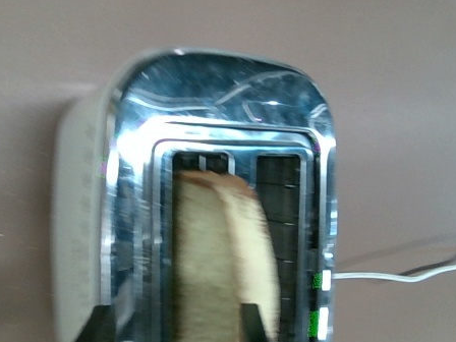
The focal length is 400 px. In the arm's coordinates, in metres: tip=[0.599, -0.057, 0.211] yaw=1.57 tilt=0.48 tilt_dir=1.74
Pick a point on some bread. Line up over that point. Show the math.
Bread: pixel (224, 259)
Where the gripper would land: (149, 299)
Offset right in the image ≈ 0.036 m
Offset up in the image ≈ 0.019 m
Image right, in the arm's axes = (cos(yaw), sin(yaw)) = (cos(1.57), sin(1.57)) = (0.001, 1.000)
Image up, in the arm's axes = (-sin(yaw), cos(yaw)) = (-1.000, 0.001)
Move = offset right * image right + offset up * image up = 0.036 * (0.001, 1.000) + 0.019 * (-1.000, 0.001) = (-0.019, 0.036) m
New position = tip + move = (0.599, -0.057) + (-0.019, 0.036) = (0.580, -0.021) m
Distance to move = sqrt((-0.019)^2 + 0.036^2) = 0.041 m
Already lined up (within 0.02 m)? 0.041 >= 0.02, so no
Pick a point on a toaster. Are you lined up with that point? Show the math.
Toaster: pixel (244, 116)
Where the gripper would land: (149, 299)
Offset right in the image ≈ 0.055 m
Offset up in the image ≈ 0.092 m
Image right, in the arm's axes = (cos(yaw), sin(yaw)) = (cos(1.57), sin(1.57)) = (0.001, 1.000)
Image up, in the arm's axes = (-sin(yaw), cos(yaw)) = (-1.000, 0.001)
Move = offset right * image right + offset up * image up = 0.055 * (0.001, 1.000) + 0.092 * (-1.000, 0.001) = (-0.092, 0.055) m
New position = tip + move = (0.599, -0.057) + (-0.092, 0.055) = (0.507, -0.002) m
Distance to move = sqrt((-0.092)^2 + 0.055^2) = 0.107 m
Lined up (within 0.02 m)? 0.107 >= 0.02, so no
